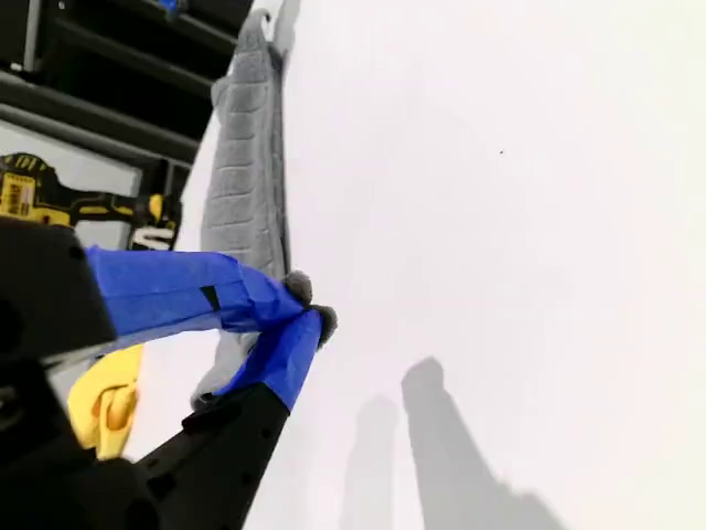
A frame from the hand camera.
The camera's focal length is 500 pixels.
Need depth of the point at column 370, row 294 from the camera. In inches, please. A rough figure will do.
7 inches
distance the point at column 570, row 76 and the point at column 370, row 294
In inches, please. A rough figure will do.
4 inches
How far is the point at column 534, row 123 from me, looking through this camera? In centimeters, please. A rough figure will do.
14 centimeters
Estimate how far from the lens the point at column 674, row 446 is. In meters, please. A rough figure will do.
0.09 meters
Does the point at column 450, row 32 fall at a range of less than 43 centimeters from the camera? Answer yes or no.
Yes
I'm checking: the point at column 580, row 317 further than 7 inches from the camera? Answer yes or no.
No
